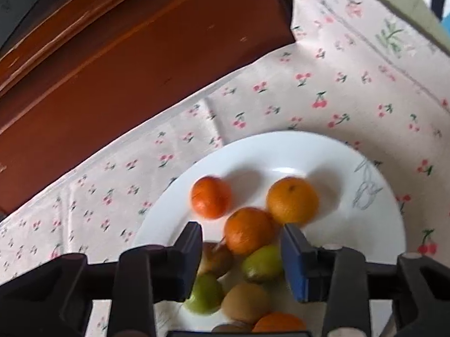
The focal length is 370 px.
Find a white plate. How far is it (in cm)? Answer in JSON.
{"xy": [359, 214], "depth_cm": 22.2}
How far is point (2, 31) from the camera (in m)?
0.33
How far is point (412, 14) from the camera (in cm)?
17.4
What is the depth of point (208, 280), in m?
0.21
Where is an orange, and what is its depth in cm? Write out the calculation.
Position in the image: (291, 201)
Edges: (266, 200), (318, 200)
Apparent span = 318 - 266 = 52 px
Actual span ≈ 3.4 cm
Distance = focal length · actual span / apparent span = 370 · 3.4 / 52 = 24.2 cm
